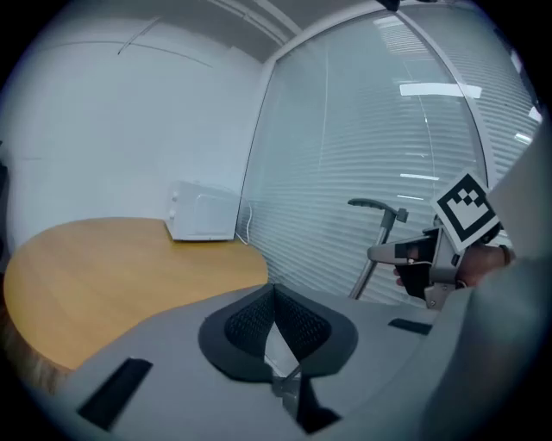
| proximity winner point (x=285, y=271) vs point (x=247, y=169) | point (x=285, y=271) |
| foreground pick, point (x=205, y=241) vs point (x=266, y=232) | point (x=205, y=241) |
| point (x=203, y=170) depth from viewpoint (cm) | 76.8 |
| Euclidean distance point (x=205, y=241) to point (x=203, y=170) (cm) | 50.6 |
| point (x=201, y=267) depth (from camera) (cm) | 33.2 |
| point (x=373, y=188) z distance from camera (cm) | 31.7 |
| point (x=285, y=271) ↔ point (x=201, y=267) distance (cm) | 33.5 |
